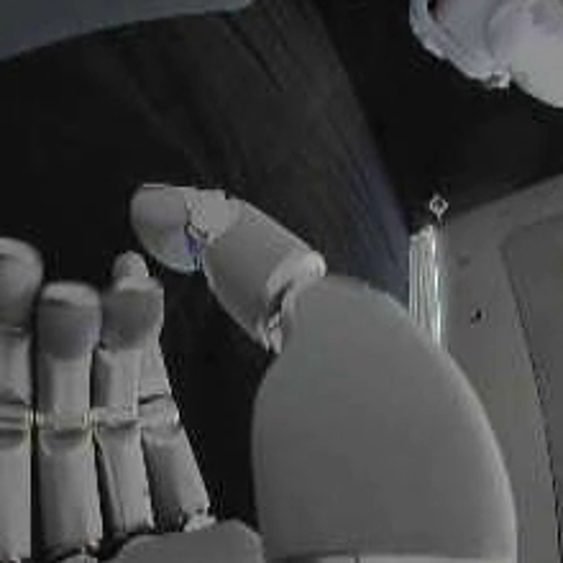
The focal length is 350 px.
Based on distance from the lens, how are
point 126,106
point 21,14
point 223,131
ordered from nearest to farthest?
point 21,14 → point 126,106 → point 223,131

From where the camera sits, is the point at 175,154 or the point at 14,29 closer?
the point at 14,29

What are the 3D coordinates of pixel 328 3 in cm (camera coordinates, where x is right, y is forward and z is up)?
(45.5, 255.8, 182.9)

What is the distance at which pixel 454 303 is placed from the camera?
2792 millimetres

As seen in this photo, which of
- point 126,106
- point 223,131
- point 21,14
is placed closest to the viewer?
point 21,14

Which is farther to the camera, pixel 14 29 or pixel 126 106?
pixel 126 106

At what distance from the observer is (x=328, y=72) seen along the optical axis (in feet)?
7.448

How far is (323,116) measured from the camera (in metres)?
1.998

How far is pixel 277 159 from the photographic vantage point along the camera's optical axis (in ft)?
4.550

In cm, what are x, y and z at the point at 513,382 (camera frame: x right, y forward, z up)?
(162.9, 210.1, -50.6)

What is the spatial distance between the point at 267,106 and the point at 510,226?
2.647 meters

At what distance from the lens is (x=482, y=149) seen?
3.011 meters

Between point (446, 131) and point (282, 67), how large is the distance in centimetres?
207.6

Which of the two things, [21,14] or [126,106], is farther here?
[126,106]

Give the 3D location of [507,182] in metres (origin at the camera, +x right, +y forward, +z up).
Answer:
(2.295, 3.105, 0.820)

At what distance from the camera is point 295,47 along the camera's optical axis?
1844mm

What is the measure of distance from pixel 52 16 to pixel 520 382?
270.8 cm

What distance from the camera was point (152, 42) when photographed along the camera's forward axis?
0.889 m

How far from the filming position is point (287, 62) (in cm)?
169.7

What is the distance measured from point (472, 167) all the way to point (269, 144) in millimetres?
2655

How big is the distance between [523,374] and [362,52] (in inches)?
92.24

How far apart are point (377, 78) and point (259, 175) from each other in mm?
2178

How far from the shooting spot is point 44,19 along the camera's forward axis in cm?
25.0
